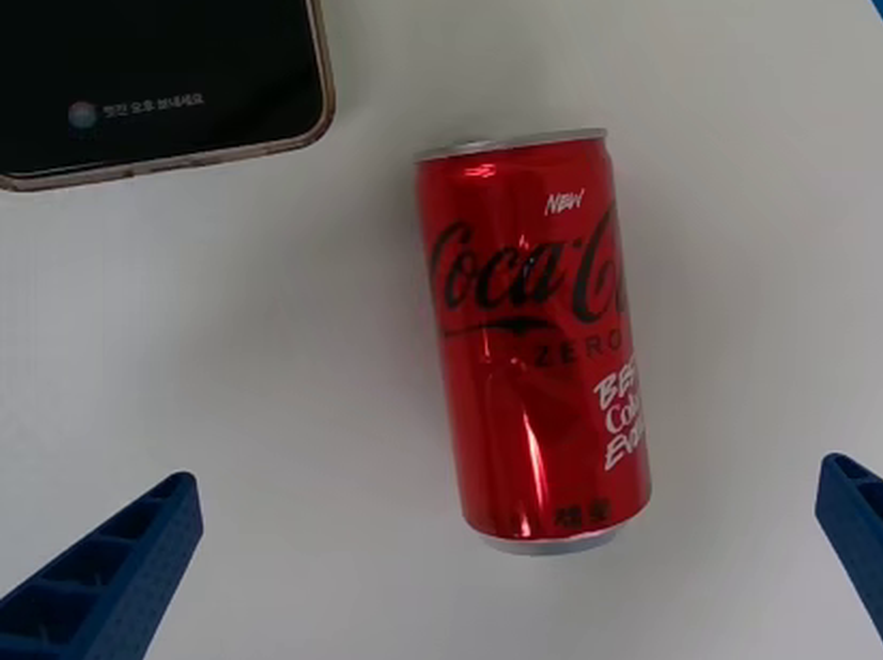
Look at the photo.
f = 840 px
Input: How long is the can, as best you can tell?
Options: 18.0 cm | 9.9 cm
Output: 9.9 cm
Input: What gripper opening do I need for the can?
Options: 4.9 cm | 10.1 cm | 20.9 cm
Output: 4.9 cm
